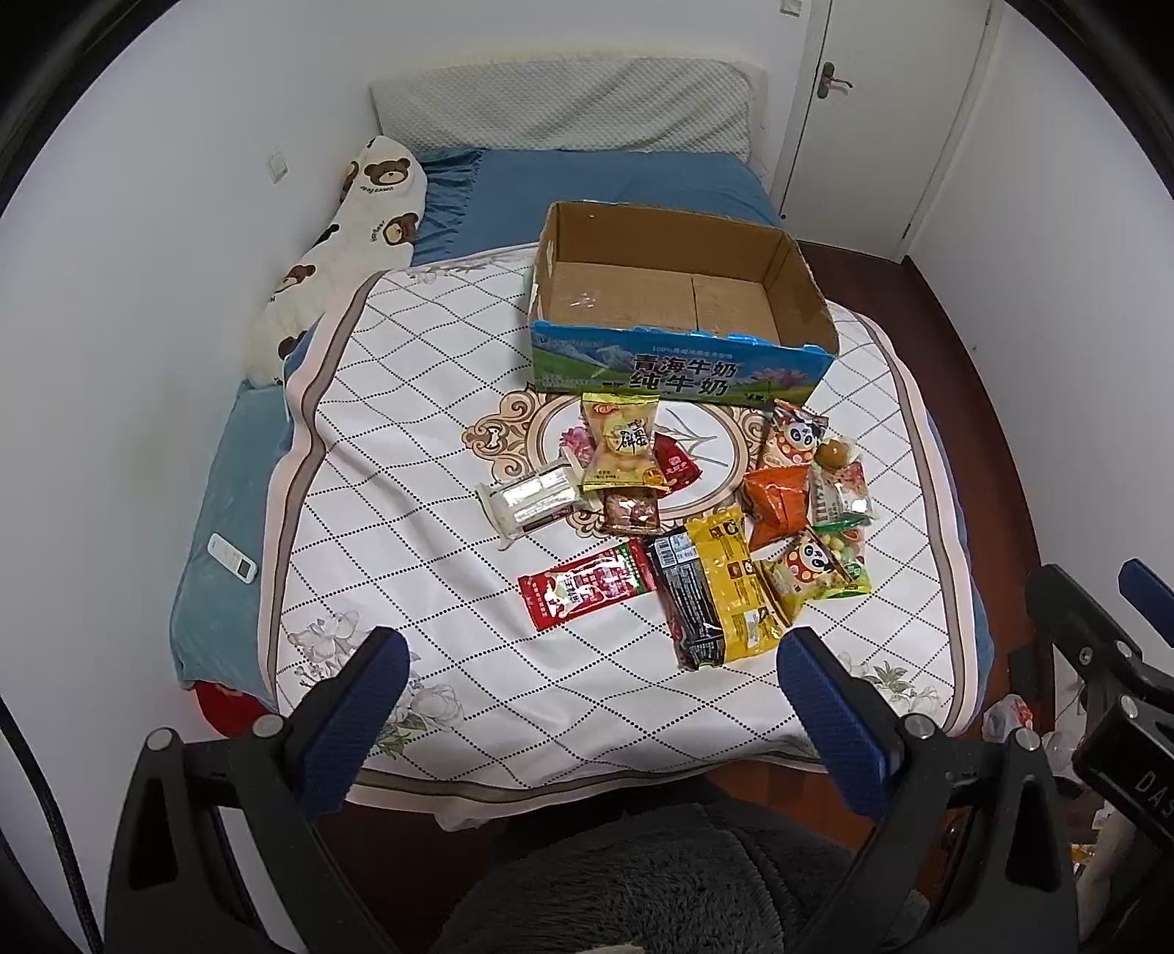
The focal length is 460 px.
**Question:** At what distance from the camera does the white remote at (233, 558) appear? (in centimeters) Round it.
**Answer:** It's 68 centimeters away.

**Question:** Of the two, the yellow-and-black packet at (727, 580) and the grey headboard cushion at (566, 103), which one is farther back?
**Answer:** The grey headboard cushion is more distant.

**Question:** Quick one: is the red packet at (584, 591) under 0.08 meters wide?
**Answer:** Yes

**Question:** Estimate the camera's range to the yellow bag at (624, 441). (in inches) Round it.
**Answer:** Somewhere near 17 inches.

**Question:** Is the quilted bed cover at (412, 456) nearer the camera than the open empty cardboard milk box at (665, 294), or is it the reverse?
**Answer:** The quilted bed cover, it seems.

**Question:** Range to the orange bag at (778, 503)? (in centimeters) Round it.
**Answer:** Roughly 43 centimeters from the viewpoint.

